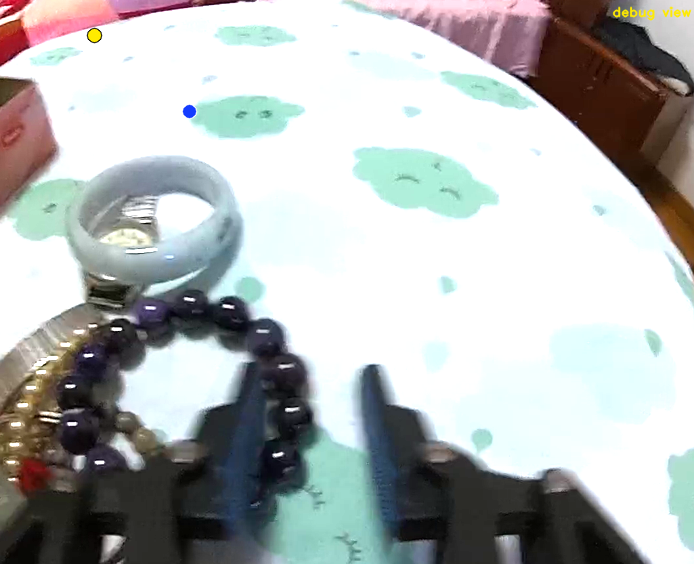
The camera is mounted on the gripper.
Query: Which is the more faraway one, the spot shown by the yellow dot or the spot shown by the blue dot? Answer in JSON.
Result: {"result": "spot shown by the yellow dot"}
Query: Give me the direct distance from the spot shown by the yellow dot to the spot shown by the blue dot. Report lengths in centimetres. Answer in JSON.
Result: {"result_cm": 21.1}
